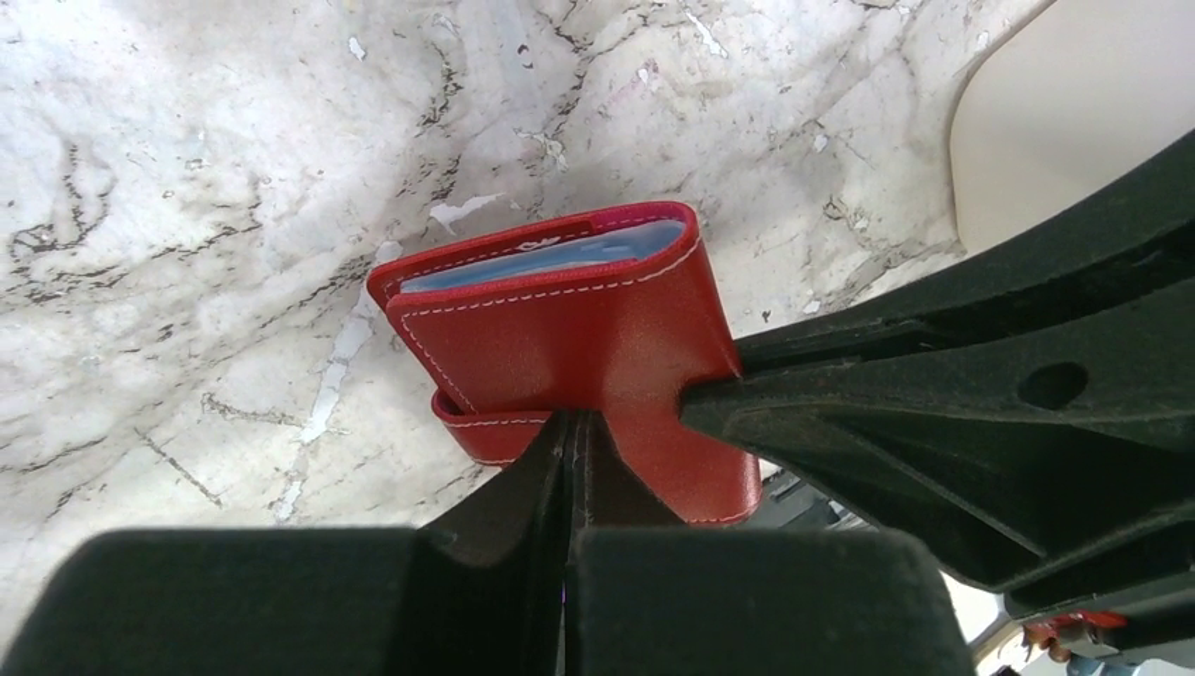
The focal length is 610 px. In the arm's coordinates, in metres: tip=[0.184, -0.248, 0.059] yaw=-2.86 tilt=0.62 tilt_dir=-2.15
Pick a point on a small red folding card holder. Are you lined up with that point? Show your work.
Small red folding card holder: at (595, 337)
Where the gripper would land if it went straight down: (501, 339)
Offset right in the image: about 0.002 m
Offset up in the image: about 0.026 m
Image right, in the arm's axes = (cos(yaw), sin(yaw)) = (cos(-2.86), sin(-2.86)) = (-0.961, -0.278)
Image up, in the arm's axes = (-sin(yaw), cos(yaw)) = (0.278, -0.961)
Move = offset right * image right + offset up * image up = 0.002 * (-0.961, -0.278) + 0.026 * (0.278, -0.961) = (0.005, -0.026) m
New position = tip + move = (0.184, -0.248) + (0.005, -0.026) = (0.189, -0.274) m
Length of the move = sqrt(0.005^2 + (-0.026)^2) = 0.026 m
Lined up (within 0.02 m)? 0.026 >= 0.02, so no
